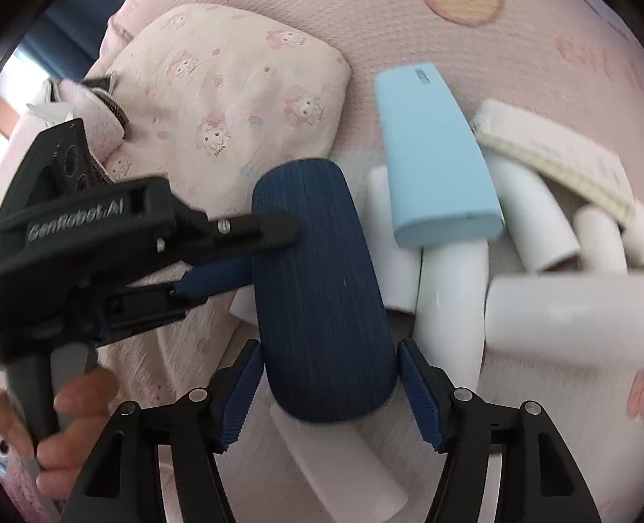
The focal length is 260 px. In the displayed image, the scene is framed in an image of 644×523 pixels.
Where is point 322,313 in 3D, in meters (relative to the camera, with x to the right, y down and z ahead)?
(0.000, 0.022, 0.108)

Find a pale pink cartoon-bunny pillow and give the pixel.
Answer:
(226, 96)

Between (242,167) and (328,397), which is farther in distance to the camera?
(242,167)

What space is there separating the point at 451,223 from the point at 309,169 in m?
0.080

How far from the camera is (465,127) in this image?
0.120 m

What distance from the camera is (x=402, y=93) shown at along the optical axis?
151 millimetres

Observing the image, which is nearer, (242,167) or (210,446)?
(210,446)

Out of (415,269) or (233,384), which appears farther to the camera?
(415,269)

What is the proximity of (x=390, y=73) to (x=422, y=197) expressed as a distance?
0.431 ft

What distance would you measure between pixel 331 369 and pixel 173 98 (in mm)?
258

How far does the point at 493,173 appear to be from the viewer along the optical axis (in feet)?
0.462

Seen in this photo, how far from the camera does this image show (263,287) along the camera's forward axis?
0.119 metres

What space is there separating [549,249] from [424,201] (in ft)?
0.282

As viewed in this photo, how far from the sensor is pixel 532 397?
88 millimetres

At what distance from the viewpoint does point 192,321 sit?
168 millimetres

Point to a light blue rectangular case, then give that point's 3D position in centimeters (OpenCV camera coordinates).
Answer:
(437, 167), at (6.0, -5.0, 12.1)

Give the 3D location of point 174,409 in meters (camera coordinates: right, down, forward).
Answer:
(-0.050, 0.048, 0.066)

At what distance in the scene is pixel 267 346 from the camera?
0.370 feet

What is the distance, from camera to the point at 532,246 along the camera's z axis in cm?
11.9
